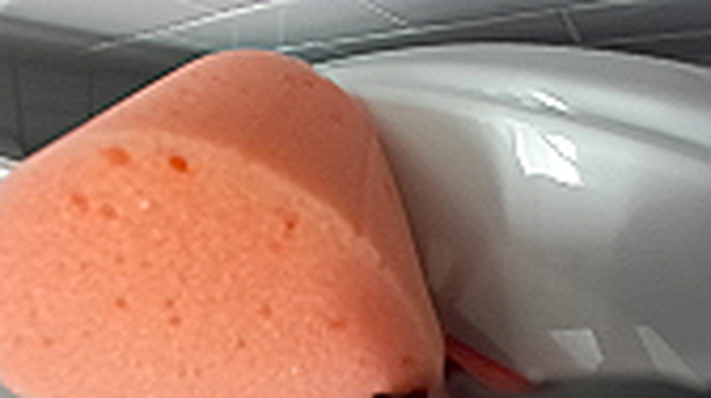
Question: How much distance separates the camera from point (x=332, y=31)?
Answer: 224 millimeters.

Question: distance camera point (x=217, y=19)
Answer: 228 millimeters.

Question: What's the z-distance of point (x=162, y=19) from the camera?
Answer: 238 millimeters.

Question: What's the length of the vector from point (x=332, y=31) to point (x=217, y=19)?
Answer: 72 millimeters.

